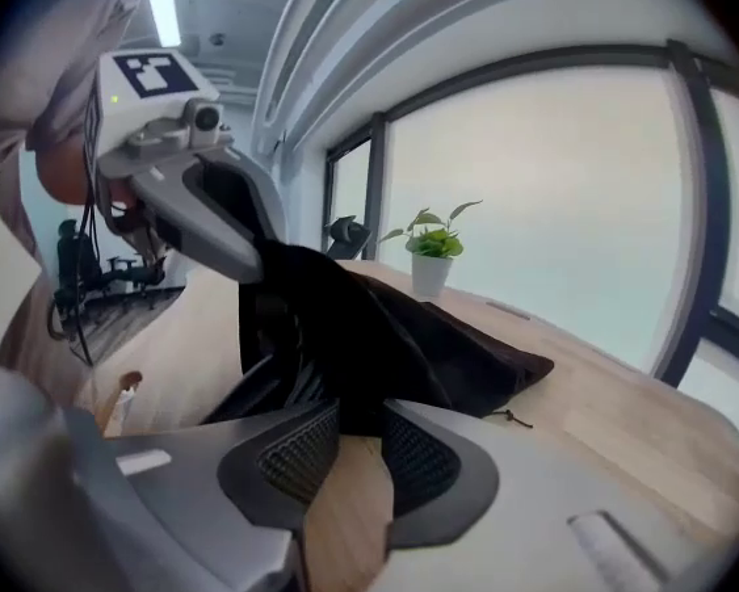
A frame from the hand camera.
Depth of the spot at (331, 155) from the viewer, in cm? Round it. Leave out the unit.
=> 182
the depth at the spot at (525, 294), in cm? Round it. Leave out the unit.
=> 69
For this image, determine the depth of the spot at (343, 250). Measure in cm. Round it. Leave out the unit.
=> 110
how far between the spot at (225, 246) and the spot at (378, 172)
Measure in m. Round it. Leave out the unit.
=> 1.47
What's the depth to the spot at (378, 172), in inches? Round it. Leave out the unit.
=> 50
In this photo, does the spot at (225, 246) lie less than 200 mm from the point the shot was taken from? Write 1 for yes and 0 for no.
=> 1
